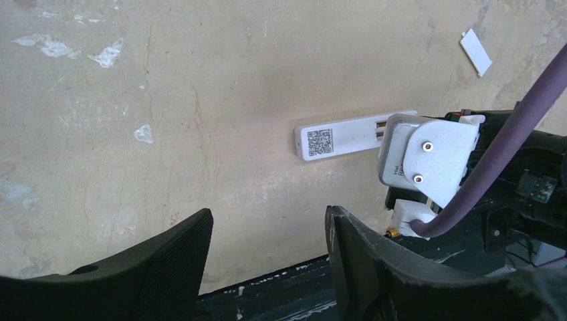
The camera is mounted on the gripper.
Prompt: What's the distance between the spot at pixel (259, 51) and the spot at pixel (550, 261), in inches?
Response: Somewhere around 22.9 inches.

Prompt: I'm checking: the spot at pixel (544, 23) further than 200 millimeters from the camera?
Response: yes

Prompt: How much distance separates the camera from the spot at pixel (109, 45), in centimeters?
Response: 23.8 centimeters.

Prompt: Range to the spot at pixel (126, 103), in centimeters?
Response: 25.0 centimeters or so.

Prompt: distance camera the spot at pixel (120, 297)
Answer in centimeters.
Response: I'd estimate 6.3 centimeters.

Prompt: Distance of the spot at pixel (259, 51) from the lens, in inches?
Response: 11.0 inches from the camera.

